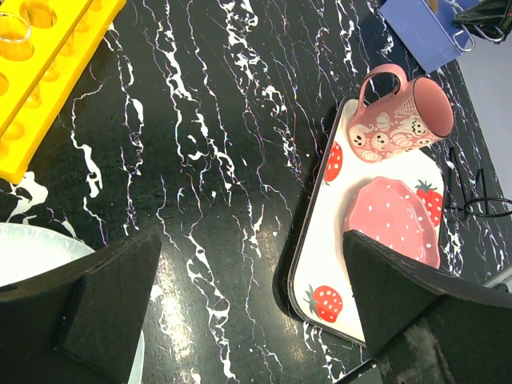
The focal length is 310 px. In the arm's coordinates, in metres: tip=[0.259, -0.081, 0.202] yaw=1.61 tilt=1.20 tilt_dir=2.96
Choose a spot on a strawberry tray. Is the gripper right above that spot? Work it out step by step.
Strawberry tray: at (322, 300)
Going straight down, the gripper lands at: (161, 260)
Gap right in the picture ≈ 0.203 m
Gap up in the picture ≈ -0.042 m
Picture right, in the arm's axes = (cos(yaw), sin(yaw)) = (cos(1.61), sin(1.61)) = (-0.039, 0.999)
Picture up, in the arm's axes = (-sin(yaw), cos(yaw)) = (-0.999, -0.039)
Move = gap right × picture right + gap up × picture up = 0.203 × (-0.039, 0.999) + (-0.042) × (-0.999, -0.039) = (0.034, 0.204) m
New position = tip + move = (0.259, -0.081) + (0.034, 0.204) = (0.293, 0.123) m
Length of the move = √(0.034² + 0.204²) = 0.207 m
Lined up (within 0.02 m)? 0.207 ≥ 0.02, so no
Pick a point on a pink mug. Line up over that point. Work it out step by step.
Pink mug: at (410, 119)
Going straight down, the gripper lands at: (161, 260)
Gap right in the picture ≈ 0.263 m
Gap up in the picture ≈ 0.176 m
Picture right, in the arm's axes = (cos(yaw), sin(yaw)) = (cos(1.61), sin(1.61)) = (-0.039, 0.999)
Picture up, in the arm's axes = (-sin(yaw), cos(yaw)) = (-0.999, -0.039)
Move = gap right × picture right + gap up × picture up = 0.263 × (-0.039, 0.999) + 0.176 × (-0.999, -0.039) = (-0.186, 0.256) m
New position = tip + move = (0.259, -0.081) + (-0.186, 0.256) = (0.073, 0.175) m
Length of the move = √((-0.186)² + 0.256²) = 0.316 m
Lined up before the move (within 0.02 m)? 0.316 ≥ 0.02, so no
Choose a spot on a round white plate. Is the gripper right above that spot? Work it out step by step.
Round white plate: at (33, 251)
Going straight down, the gripper lands at: (161, 260)
Gap right in the picture ≈ -0.104 m
Gap up in the picture ≈ -0.001 m
Picture right, in the arm's axes = (cos(yaw), sin(yaw)) = (cos(1.61), sin(1.61)) = (-0.039, 0.999)
Picture up, in the arm's axes = (-sin(yaw), cos(yaw)) = (-0.999, -0.039)
Move = gap right × picture right + gap up × picture up = -0.104 × (-0.039, 0.999) + (-0.001) × (-0.999, -0.039) = (0.005, -0.104) m
New position = tip + move = (0.259, -0.081) + (0.005, -0.104) = (0.264, -0.185) m
Length of the move = √(0.005² + (-0.104)²) = 0.104 m
Lined up (within 0.02 m)? 0.104 ≥ 0.02, so no
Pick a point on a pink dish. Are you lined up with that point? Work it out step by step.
Pink dish: at (386, 211)
Going straight down, the gripper lands at: (161, 260)
Gap right in the picture ≈ 0.327 m
Gap up in the picture ≈ 0.085 m
Picture right, in the arm's axes = (cos(yaw), sin(yaw)) = (cos(1.61), sin(1.61)) = (-0.039, 0.999)
Picture up, in the arm's axes = (-sin(yaw), cos(yaw)) = (-0.999, -0.039)
Move = gap right × picture right + gap up × picture up = 0.327 × (-0.039, 0.999) + 0.085 × (-0.999, -0.039) = (-0.098, 0.323) m
New position = tip + move = (0.259, -0.081) + (-0.098, 0.323) = (0.161, 0.242) m
Length of the move = √((-0.098)² + 0.323²) = 0.338 m
Lined up (within 0.02 m)? 0.338 ≥ 0.02, so no
